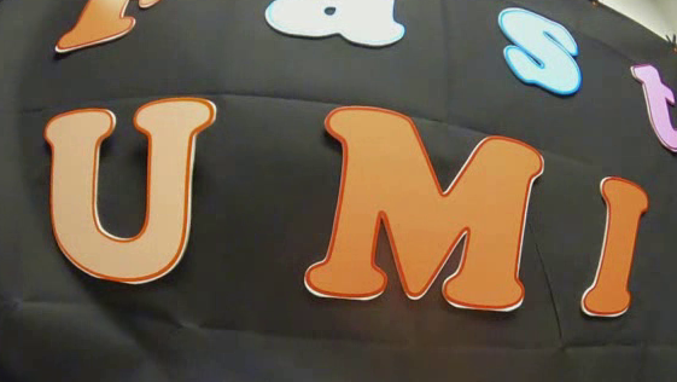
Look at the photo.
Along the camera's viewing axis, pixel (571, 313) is 61 cm out.
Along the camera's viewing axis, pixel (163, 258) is 54 cm out.
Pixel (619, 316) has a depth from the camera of 63 cm.
